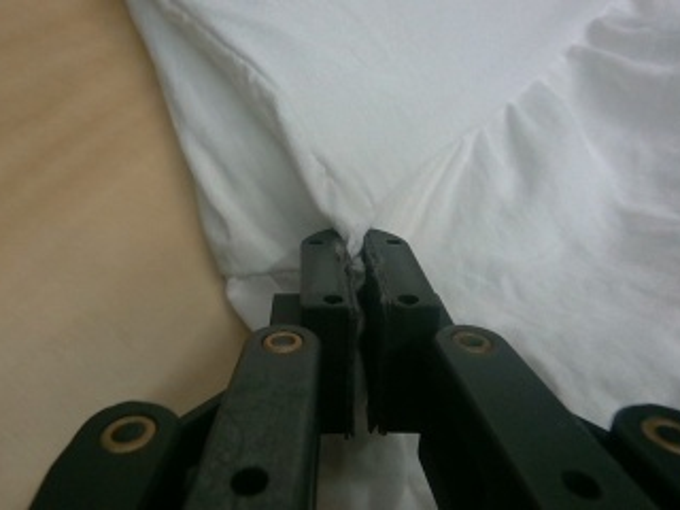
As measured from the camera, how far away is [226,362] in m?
0.104

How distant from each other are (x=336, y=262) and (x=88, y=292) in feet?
0.201

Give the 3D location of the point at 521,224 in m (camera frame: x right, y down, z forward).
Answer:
(0.057, -0.010, 0.151)

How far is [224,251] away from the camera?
0.339 feet

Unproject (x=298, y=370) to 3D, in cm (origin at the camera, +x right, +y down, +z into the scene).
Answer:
(-0.6, 1.6, 6.5)

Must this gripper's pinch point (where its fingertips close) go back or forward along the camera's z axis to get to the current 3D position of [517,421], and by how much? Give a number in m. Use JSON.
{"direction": "back", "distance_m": 0.057}

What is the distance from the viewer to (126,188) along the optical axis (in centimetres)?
12.0

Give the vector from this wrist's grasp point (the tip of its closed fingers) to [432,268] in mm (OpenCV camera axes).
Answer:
(24, -4, 16)

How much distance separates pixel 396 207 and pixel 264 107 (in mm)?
45

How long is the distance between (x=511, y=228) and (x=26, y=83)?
0.153 metres

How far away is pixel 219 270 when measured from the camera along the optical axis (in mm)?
103

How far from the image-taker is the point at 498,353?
7.0 centimetres

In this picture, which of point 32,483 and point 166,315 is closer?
point 32,483

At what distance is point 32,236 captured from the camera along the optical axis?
10.9 cm

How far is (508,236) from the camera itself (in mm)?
146

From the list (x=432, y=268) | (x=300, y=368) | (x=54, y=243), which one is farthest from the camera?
(x=432, y=268)

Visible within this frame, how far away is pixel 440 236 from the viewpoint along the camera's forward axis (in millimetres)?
137

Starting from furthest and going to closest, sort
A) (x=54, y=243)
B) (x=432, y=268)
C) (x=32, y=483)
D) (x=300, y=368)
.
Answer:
(x=432, y=268) → (x=54, y=243) → (x=32, y=483) → (x=300, y=368)

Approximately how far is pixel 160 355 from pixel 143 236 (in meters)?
0.031

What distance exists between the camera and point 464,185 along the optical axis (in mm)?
152

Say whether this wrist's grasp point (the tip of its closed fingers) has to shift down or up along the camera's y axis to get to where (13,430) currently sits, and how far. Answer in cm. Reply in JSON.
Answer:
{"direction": "down", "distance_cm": 2.9}

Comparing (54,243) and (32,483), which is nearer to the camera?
(32,483)

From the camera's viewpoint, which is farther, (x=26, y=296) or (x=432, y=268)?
(x=432, y=268)

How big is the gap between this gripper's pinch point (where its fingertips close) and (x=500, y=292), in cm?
4.8

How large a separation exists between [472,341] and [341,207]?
0.153ft

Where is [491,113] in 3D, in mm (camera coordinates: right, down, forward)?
(55, -51, 172)

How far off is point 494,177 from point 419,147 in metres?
0.029
